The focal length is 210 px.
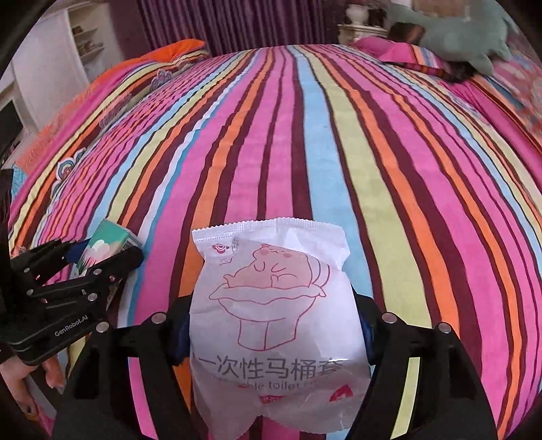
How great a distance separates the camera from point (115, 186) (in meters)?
0.220

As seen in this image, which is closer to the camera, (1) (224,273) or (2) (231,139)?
(1) (224,273)

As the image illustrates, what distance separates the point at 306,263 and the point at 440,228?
126 mm

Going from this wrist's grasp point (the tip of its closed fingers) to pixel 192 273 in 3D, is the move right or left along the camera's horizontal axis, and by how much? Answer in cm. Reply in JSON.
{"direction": "left", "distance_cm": 5.9}

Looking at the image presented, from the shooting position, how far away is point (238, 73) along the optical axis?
1.510 feet

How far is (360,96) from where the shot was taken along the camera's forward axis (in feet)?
0.915

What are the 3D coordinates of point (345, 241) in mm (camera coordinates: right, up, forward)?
(45, -12, 126)

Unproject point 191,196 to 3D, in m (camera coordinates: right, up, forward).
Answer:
(-0.077, 0.024, 0.181)

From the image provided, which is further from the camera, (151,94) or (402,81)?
(151,94)

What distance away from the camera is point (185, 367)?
0.095 meters

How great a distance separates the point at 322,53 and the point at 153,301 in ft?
2.869

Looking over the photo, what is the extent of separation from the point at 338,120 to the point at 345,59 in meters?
0.504

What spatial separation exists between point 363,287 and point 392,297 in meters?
0.021

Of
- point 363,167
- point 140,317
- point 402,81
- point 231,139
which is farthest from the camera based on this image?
point 402,81

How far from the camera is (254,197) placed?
16.9cm

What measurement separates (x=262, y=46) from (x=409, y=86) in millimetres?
2251

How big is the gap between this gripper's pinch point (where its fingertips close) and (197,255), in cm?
6.1

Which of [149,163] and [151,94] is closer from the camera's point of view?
[149,163]

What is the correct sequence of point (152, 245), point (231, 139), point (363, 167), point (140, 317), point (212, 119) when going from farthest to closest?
point (212, 119) → point (231, 139) → point (363, 167) → point (152, 245) → point (140, 317)

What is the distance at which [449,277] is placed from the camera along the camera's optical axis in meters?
0.105

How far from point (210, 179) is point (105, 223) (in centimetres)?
11.1

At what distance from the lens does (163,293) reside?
129 mm

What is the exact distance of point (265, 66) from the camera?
1.575 ft

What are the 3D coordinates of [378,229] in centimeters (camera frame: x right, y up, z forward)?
(7.5, -0.5, 13.7)

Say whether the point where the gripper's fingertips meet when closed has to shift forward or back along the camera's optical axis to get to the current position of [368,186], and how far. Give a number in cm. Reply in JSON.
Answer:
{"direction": "forward", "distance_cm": 3.2}

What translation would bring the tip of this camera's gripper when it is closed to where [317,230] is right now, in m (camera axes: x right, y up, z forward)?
(0.024, 0.032, -0.008)

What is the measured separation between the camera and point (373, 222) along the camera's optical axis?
0.141 m
